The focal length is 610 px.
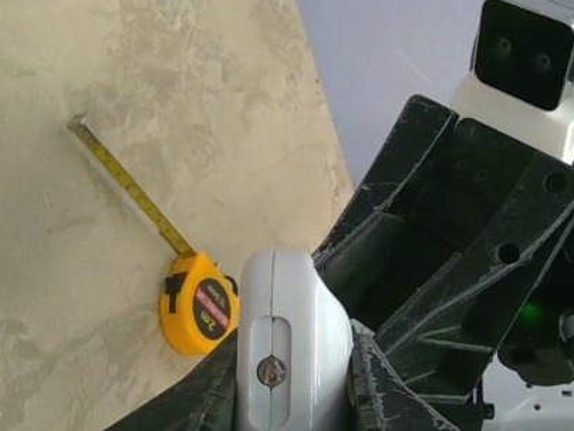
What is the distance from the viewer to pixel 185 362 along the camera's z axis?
15.56 inches

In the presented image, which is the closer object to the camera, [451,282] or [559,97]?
[451,282]

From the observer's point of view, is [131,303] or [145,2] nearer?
[131,303]

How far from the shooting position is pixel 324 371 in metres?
0.106

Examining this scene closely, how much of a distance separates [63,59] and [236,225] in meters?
0.181

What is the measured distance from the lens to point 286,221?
1.832ft

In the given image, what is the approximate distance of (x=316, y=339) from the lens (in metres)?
0.107

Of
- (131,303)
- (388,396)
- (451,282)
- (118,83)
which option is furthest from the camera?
(118,83)

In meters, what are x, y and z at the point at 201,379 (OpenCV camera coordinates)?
(-0.015, 0.029, 0.108)

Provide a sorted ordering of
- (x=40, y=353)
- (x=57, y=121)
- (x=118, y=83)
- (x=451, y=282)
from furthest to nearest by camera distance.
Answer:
1. (x=118, y=83)
2. (x=57, y=121)
3. (x=40, y=353)
4. (x=451, y=282)

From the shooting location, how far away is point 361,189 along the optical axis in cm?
23.8

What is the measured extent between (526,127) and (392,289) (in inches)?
3.45

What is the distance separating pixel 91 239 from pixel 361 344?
247 mm

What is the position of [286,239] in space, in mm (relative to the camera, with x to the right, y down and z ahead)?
(0, 22, 552)

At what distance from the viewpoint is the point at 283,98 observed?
1.967ft

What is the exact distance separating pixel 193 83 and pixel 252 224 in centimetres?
11.8

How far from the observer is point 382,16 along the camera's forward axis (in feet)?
2.285

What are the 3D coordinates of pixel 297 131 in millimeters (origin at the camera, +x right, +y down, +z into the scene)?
(12, -83, 614)

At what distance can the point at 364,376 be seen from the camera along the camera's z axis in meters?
0.109

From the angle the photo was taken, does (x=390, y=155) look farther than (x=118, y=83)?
No

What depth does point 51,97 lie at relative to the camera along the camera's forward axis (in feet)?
1.105

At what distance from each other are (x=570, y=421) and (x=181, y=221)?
33.3 centimetres

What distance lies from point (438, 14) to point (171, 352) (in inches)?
19.13
